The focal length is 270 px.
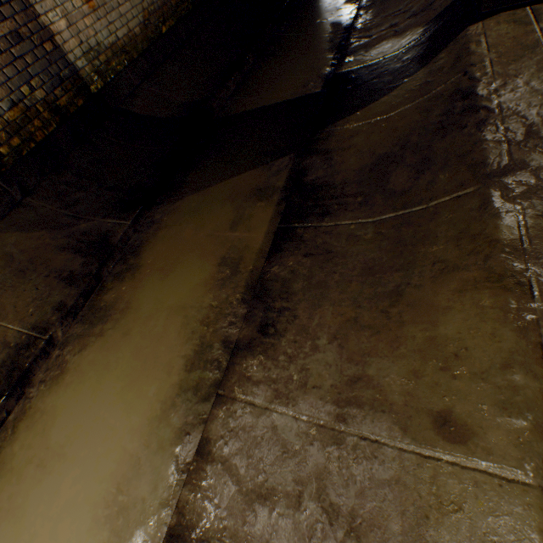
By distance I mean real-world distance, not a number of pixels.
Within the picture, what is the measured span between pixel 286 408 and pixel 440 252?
1.10 metres

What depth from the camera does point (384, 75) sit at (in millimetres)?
2832

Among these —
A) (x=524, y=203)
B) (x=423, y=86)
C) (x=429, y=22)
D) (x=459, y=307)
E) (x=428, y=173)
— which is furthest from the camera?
(x=429, y=22)

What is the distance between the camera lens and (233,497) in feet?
4.05

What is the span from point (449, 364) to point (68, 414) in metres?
2.35

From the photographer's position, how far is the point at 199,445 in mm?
1416

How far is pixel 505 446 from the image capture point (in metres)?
0.85

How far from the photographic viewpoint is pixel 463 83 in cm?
194

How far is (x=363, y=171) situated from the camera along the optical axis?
2.12 meters

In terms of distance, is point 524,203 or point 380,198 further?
point 380,198

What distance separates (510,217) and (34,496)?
3014mm

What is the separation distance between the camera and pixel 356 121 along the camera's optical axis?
2.57 metres

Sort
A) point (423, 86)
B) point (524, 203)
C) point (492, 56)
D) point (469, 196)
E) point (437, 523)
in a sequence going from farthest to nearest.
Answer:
point (423, 86) > point (492, 56) > point (469, 196) > point (524, 203) > point (437, 523)

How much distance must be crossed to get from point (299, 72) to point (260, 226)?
298 centimetres

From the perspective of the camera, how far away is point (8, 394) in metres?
2.00

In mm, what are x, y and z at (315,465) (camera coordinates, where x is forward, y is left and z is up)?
(1176, -189, -840)

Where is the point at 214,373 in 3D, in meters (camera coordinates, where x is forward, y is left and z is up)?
(1.75, 0.37, -0.66)

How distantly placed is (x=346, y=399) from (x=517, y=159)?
150 cm

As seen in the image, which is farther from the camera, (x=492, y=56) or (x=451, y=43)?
(x=451, y=43)

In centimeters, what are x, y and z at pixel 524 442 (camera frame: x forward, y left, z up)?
(82, -77, -52)

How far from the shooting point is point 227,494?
1.25 m

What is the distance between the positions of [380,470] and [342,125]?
2.70 meters

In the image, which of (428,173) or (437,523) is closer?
(437,523)
